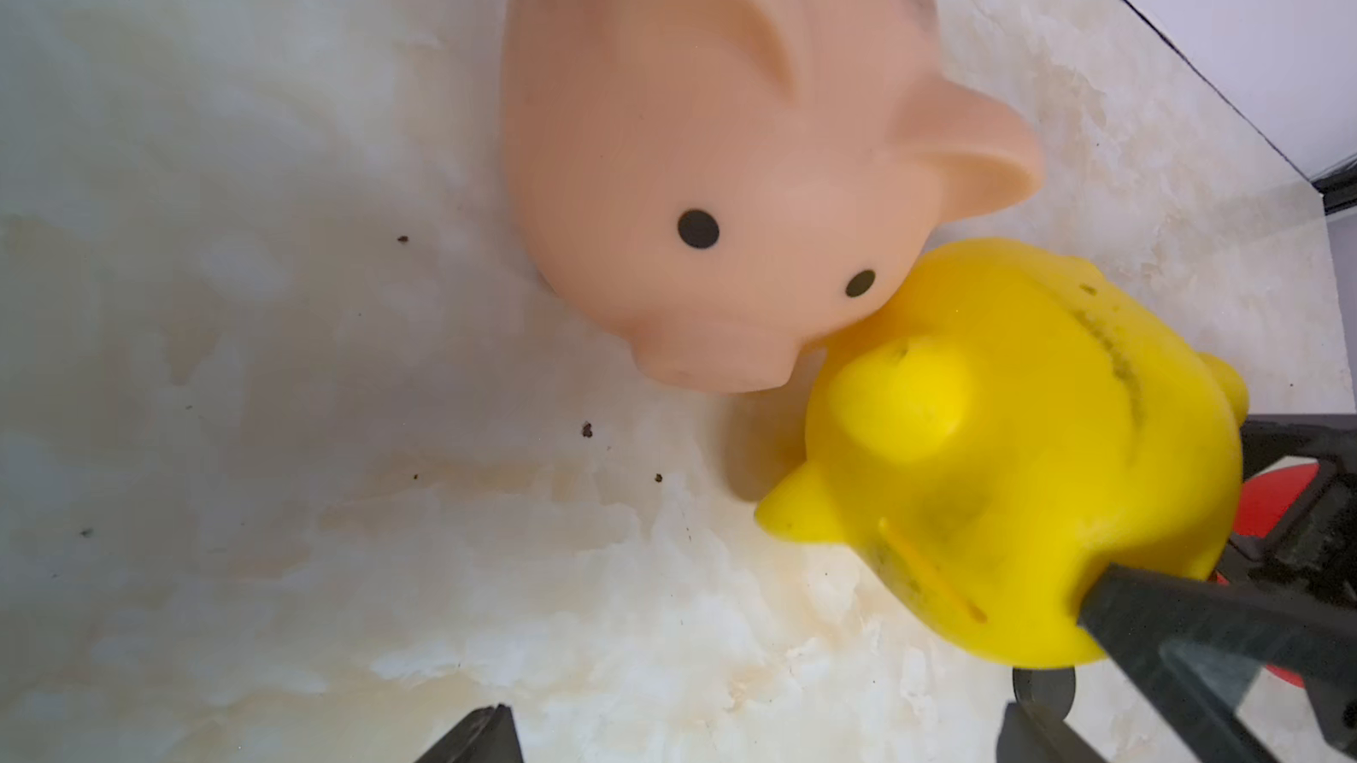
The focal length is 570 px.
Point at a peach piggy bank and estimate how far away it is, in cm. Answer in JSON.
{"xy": [743, 142], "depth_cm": 9.9}
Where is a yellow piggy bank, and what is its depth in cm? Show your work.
Pixel: (1023, 441)
Edges: (922, 619), (1119, 290)
Size in pixels = √((1119 - 922)² + (619 - 290)²) = 383 px
Physical size ≈ 9.1 cm
Distance from the camera = focal length × physical size / size in pixels = 570 × 9.1 / 383 = 13.5 cm
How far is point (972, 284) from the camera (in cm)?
14.0
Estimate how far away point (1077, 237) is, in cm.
32.6
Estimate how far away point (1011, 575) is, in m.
0.128
